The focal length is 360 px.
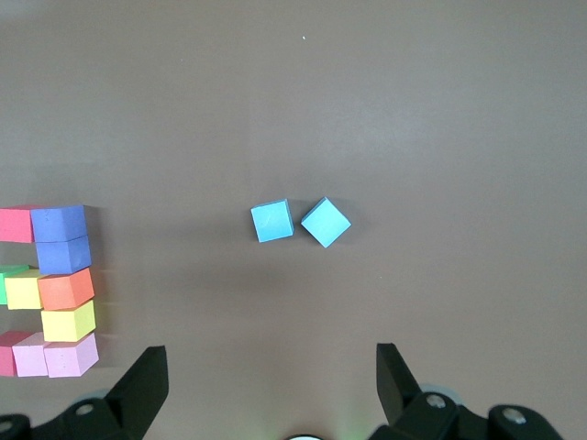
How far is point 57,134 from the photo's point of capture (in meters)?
0.660

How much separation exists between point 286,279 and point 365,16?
0.485 m

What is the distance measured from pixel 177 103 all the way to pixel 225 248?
28.0cm

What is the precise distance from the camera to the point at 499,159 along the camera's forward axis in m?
0.621

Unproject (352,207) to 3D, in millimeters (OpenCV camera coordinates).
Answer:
(104, -25, 650)

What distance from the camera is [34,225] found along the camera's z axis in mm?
622

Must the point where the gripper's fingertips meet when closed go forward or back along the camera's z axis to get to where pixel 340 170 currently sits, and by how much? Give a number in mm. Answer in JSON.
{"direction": "forward", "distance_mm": 477}

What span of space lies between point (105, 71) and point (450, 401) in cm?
73.7

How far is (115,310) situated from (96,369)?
0.469ft

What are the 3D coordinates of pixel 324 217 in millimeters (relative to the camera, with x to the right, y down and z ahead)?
(48, -6, 604)

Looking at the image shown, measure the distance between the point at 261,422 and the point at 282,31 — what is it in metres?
0.755

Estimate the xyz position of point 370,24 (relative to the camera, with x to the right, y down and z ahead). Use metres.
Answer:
(0.126, -0.334, 0.597)

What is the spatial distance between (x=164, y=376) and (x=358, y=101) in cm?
56.6

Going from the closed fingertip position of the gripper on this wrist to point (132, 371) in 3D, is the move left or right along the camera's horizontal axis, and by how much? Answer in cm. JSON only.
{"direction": "left", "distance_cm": 5.2}

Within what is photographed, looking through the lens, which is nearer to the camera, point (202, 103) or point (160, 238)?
point (202, 103)

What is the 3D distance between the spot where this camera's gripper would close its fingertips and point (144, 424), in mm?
59

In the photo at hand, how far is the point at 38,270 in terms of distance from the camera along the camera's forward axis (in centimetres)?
69.2

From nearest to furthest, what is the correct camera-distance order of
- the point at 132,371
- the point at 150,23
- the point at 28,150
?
the point at 132,371 → the point at 150,23 → the point at 28,150

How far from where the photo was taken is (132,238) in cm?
68.5

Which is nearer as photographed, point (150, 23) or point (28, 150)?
point (150, 23)

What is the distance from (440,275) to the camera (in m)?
0.660

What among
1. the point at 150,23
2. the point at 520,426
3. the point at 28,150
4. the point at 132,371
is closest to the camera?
the point at 520,426

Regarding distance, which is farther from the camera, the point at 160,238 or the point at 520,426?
the point at 160,238

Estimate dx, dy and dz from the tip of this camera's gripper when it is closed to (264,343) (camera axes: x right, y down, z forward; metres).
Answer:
(-0.051, 0.182, 0.539)

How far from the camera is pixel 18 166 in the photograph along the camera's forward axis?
2.212ft

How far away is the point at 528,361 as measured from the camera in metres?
0.677

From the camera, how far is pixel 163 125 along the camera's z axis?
646 mm
